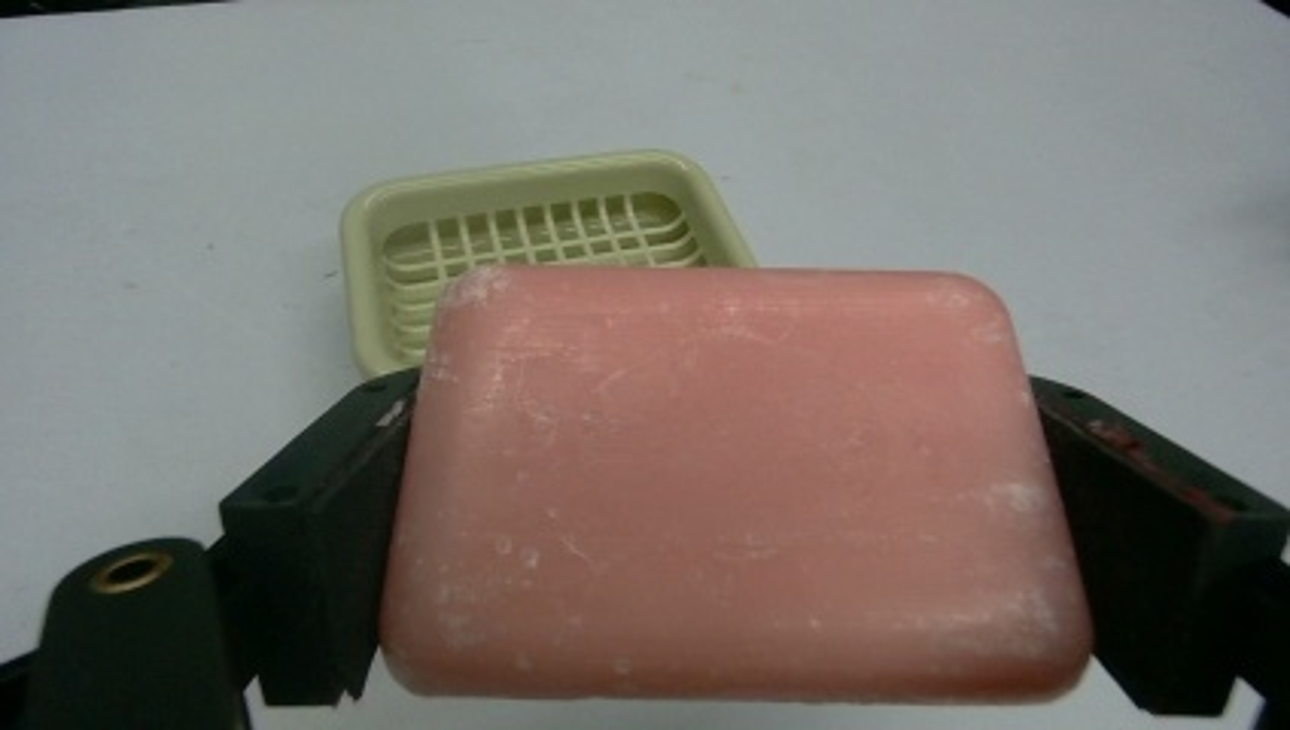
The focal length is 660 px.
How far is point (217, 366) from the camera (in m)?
0.203
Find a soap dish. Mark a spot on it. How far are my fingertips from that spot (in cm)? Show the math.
Where the fingertips would meet: at (701, 409), depth: about 11.4 cm
Soap dish: at (533, 241), depth: about 23.4 cm
Ahead = object depth - fingertip depth = 23.4 - 11.4 = 12.0 cm
Right of the fingertips: about -4.9 cm
Down from the fingertips: about -5.1 cm
Total distance = sqrt(ahead^2 + right^2 + down^2) = sqrt(12.0^2 + (-4.9)^2 + (-5.1)^2) = 13.9 cm
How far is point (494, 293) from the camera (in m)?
0.083
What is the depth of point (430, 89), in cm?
29.3
